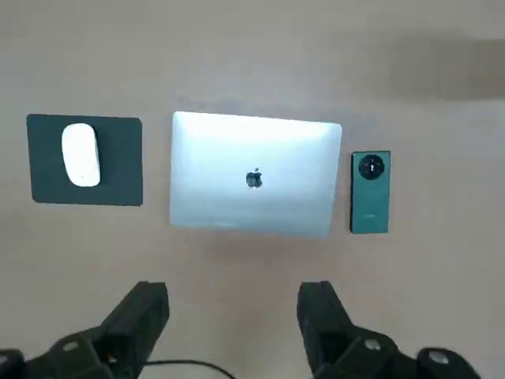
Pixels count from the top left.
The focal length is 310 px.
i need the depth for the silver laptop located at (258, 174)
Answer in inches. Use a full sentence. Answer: Looking through the camera, the silver laptop located at (258, 174) is about 22.0 inches away.
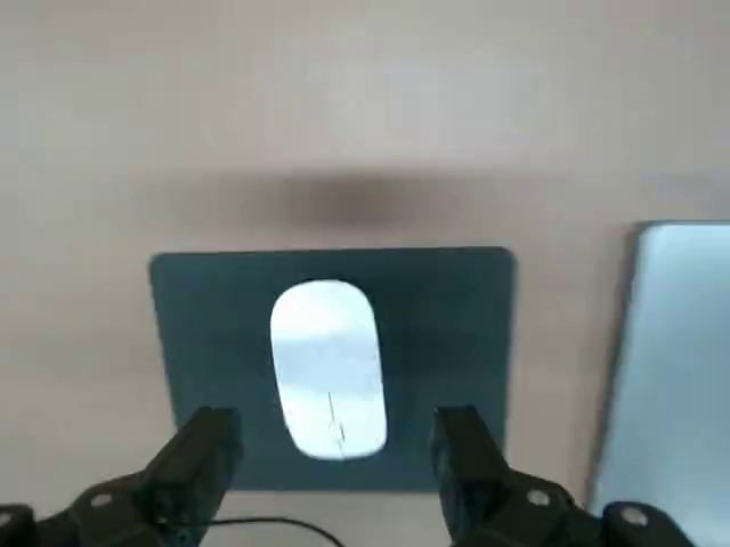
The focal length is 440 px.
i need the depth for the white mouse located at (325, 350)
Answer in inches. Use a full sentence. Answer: Looking through the camera, the white mouse located at (325, 350) is about 8.9 inches away.
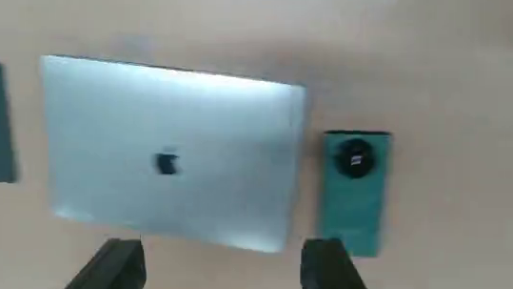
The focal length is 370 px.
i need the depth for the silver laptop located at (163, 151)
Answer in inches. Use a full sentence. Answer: Looking through the camera, the silver laptop located at (163, 151) is about 17.0 inches away.
